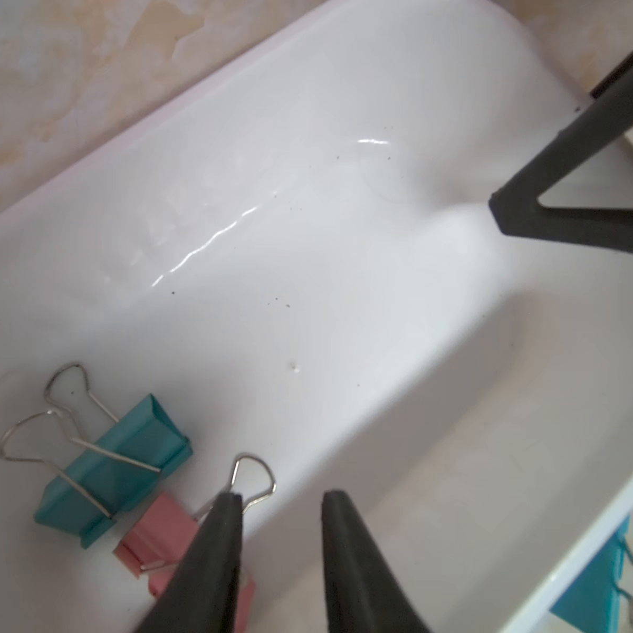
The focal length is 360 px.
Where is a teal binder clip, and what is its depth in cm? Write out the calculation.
Pixel: (141, 451)
Opposite edges: (48, 409), (137, 504)
Apparent span = √((137 - 48)² + (504 - 409)²) = 130 px
Physical span ≈ 5.2 cm
Depth = focal length × physical span / apparent span = 360 × 5.2 / 130 = 14.4 cm
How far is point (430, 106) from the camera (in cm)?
15.4
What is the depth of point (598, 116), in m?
0.095
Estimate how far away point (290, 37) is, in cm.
11.2
